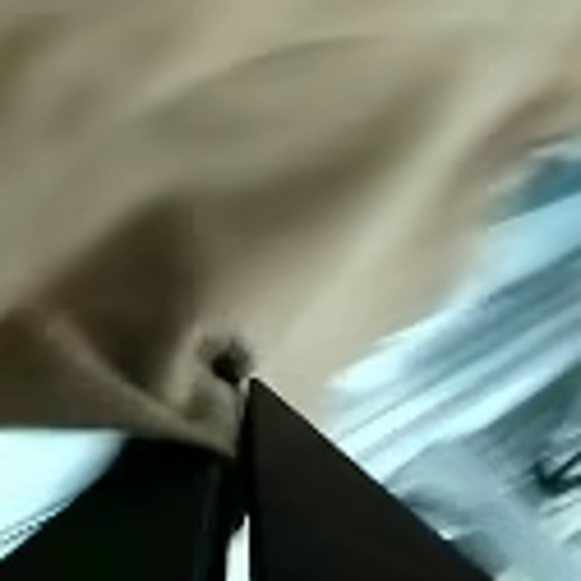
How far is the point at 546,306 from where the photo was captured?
0.491m

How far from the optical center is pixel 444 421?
45.7 centimetres

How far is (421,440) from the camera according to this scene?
1.459ft

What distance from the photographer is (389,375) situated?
15.71 inches

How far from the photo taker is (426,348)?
410mm
